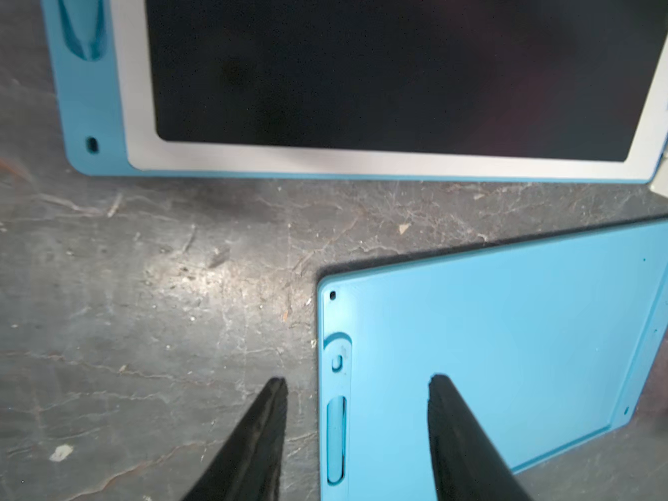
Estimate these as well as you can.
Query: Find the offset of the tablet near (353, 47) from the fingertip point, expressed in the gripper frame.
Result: 0.0 cm to the left, 8.2 cm up, 7.3 cm forward
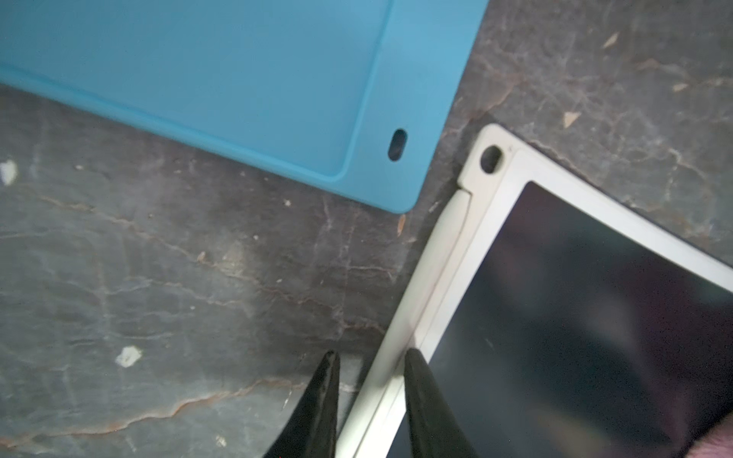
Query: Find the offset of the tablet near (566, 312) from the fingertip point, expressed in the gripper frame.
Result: 7.5 cm to the right, 1.6 cm up, 1.0 cm forward
